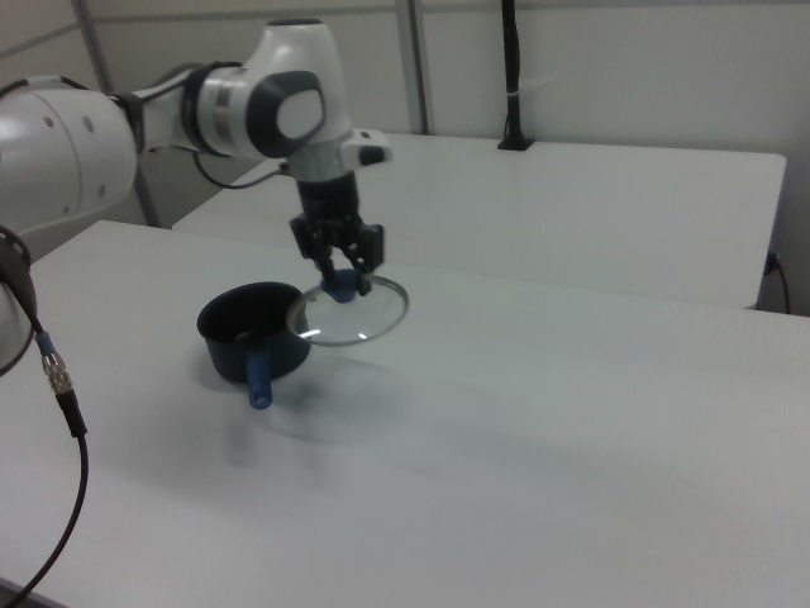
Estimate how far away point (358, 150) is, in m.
0.924
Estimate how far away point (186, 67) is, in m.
0.876
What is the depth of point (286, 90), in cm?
81.0
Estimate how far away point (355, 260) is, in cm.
99.8
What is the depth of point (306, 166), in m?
0.916
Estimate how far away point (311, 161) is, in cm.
91.1
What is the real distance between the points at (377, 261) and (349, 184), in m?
0.109
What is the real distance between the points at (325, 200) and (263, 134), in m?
0.153
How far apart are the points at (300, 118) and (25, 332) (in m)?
0.385
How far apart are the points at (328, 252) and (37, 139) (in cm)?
49.1
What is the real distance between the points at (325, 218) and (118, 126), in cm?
33.9
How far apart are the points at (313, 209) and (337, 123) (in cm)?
11.3
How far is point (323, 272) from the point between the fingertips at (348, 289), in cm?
4.1
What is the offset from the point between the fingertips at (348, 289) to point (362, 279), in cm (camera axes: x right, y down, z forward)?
2.1, -1.3, -3.7
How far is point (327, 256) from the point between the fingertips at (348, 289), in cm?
5.4
